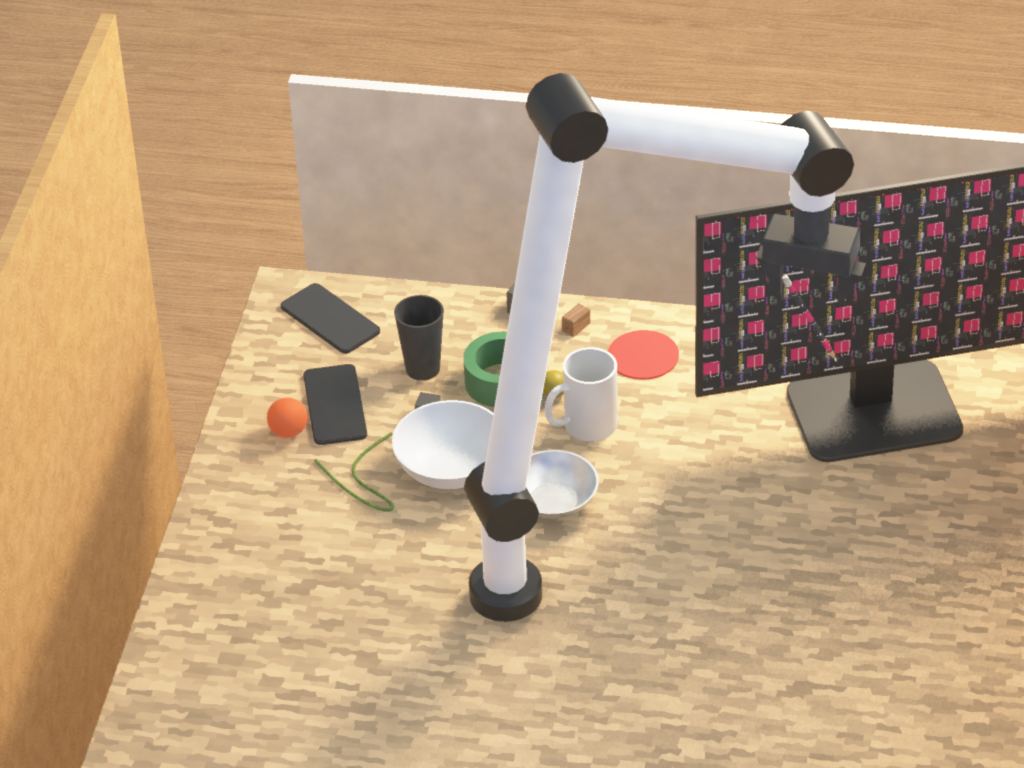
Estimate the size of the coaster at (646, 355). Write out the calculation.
Physical size ≈ 9.6 cm
Edges: (611, 355), (678, 355)
Size in pixels = 678 − 611 = 67 px
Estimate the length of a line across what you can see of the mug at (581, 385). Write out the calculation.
Physical size ≈ 12.5 cm
Edges: (581, 349), (581, 439)
Size in pixels = 439 − 349 = 90 px
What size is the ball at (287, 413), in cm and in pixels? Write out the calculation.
Physical size ≈ 5.6 cm
Edges: (287, 397), (287, 437)
Size in pixels = 437 − 397 = 40 px
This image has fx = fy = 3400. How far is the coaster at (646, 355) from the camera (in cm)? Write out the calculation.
Depth = focal length × physical size ÷ size in pixels = 3400 × 9.6 ÷ 67 = 487.2 cm
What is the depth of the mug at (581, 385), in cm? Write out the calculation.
Depth = focal length × physical size ÷ size in pixels = 3400 × 12.5 ÷ 90 = 472.2 cm
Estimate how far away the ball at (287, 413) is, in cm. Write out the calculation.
Depth = focal length × physical size ÷ size in pixels = 3400 × 5.6 ÷ 40 = 476.0 cm
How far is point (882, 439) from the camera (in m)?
4.691
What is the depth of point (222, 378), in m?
4.844
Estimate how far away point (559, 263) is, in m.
4.119
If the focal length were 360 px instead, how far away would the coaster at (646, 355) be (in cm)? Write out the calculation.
Depth = focal length × physical size ÷ size in pixels = 360 × 9.6 ÷ 67 = 51.6 cm
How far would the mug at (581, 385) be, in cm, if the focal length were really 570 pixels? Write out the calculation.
Depth = focal length × physical size ÷ size in pixels = 570 × 12.5 ÷ 90 = 79.2 cm
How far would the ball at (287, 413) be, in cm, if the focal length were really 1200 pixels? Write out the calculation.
Depth = focal length × physical size ÷ size in pixels = 1200 × 5.6 ÷ 40 = 168.0 cm
